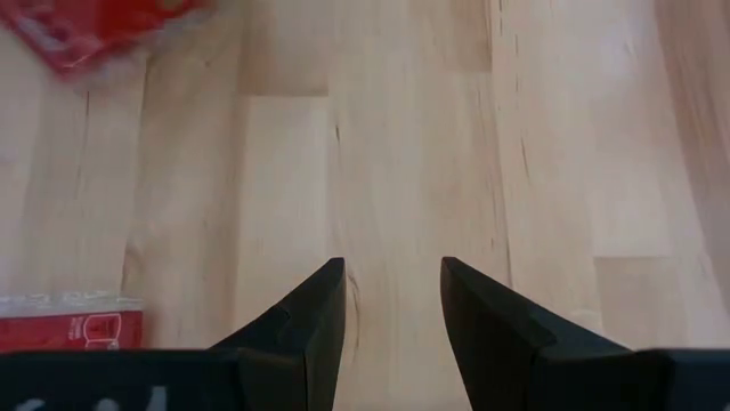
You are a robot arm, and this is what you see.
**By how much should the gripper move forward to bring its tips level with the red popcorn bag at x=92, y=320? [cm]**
About 3 cm along the axis.

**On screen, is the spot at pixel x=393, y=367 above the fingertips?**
No.

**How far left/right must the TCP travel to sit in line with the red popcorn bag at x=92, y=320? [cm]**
Estimate: 12 cm left.

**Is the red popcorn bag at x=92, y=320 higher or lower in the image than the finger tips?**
The red popcorn bag at x=92, y=320 is lower in the image.

